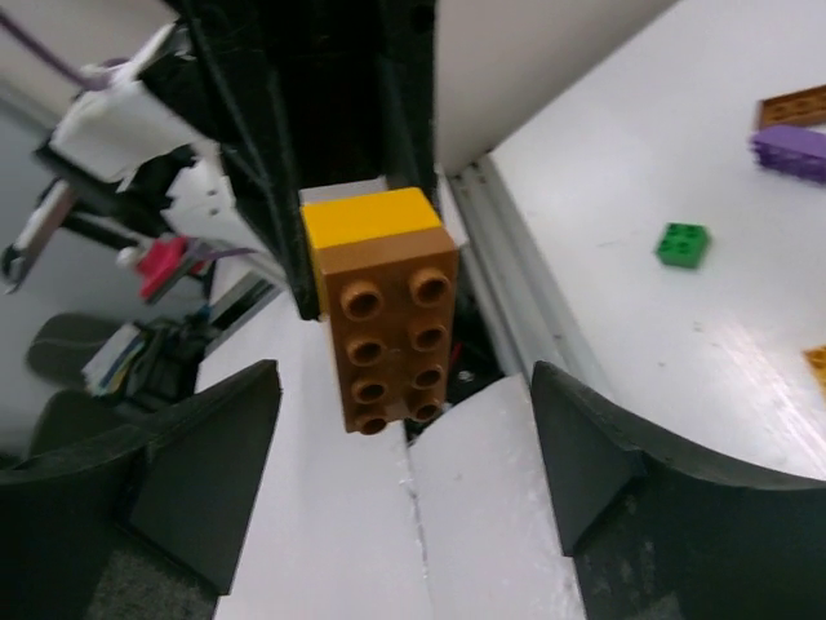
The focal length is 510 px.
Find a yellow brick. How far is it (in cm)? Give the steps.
Pixel: (351, 220)
Edges: (306, 229), (429, 204)
Apparent size = sqrt((429 - 306)^2 + (229 - 204)^2) = 126 px
Real size: about 3.1 cm
Distance = focal length * real size / apparent size = 510 * 3.1 / 126 = 12.5 cm
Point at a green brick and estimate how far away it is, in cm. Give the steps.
Pixel: (684, 242)
Edges: (679, 267), (686, 223)
Apparent size = sqrt((686 - 679)^2 + (267 - 223)^2) = 45 px
Real size: about 3.7 cm
Distance = focal length * real size / apparent size = 510 * 3.7 / 45 = 41.9 cm
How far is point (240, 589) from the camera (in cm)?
59.6
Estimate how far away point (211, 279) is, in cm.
148.1
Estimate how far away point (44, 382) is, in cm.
240.5
